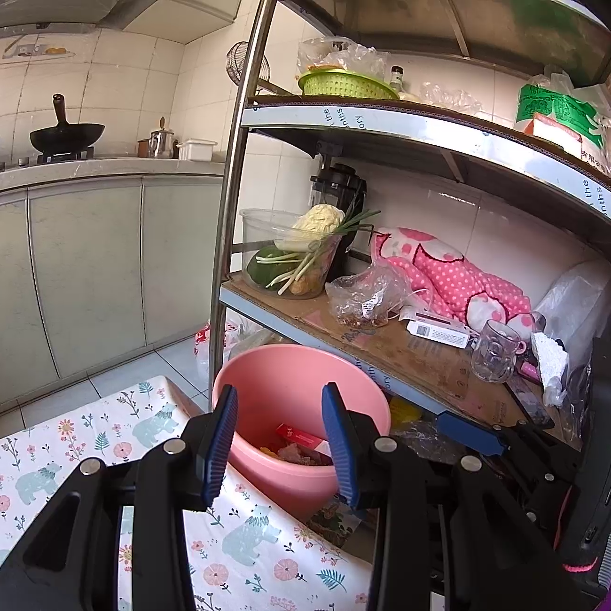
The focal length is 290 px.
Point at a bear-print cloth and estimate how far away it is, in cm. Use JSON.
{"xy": [460, 291], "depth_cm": 57.0}
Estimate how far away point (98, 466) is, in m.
0.063
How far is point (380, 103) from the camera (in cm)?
32.2
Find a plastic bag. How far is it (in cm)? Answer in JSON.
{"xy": [360, 300], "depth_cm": 48.4}
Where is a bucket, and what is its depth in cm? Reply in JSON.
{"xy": [279, 382], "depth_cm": 45.8}
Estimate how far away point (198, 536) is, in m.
0.204
